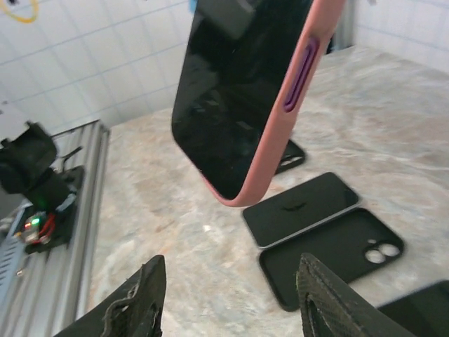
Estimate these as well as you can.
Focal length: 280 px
Q1. Is a left pan the correct fix for the phone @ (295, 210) being off-centre?
A1. no

Q2. To move the case @ (340, 242) farther from the frame's centre, would a right or left pan of the camera help?
A2. left

Q3. With the camera turning leftward, would whatever is at the centre of the current view leave the shot earlier or later than the case @ (340, 242)?
A3. later

Q4. With the camera held level facing south, which way from centre lies the phone, east or west?
A4. west

